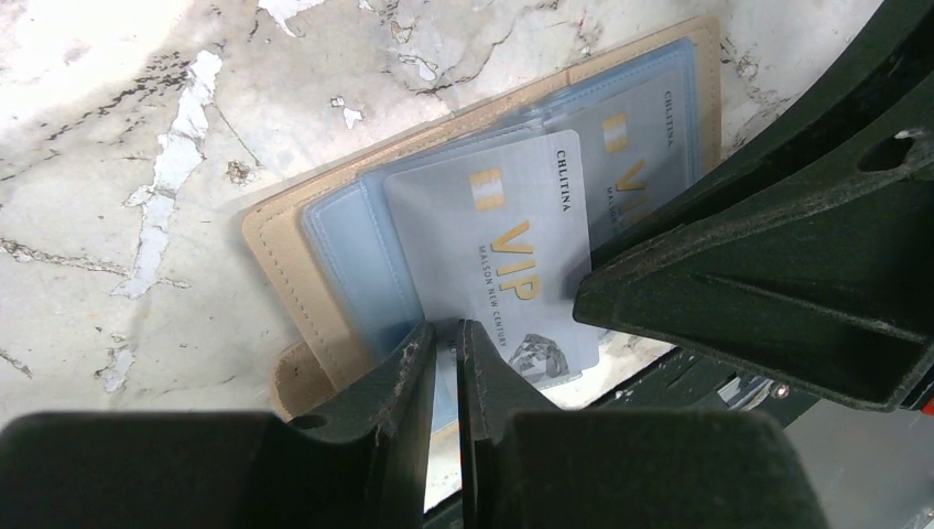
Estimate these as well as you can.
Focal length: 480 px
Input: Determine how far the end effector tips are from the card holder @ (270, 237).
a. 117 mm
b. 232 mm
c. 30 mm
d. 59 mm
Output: d.
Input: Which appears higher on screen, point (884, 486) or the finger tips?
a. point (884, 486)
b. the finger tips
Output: b.
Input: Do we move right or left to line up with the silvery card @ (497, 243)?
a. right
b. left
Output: a.
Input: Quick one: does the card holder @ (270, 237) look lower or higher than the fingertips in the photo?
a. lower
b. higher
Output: b.
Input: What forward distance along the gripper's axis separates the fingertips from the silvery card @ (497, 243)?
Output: 16 mm.
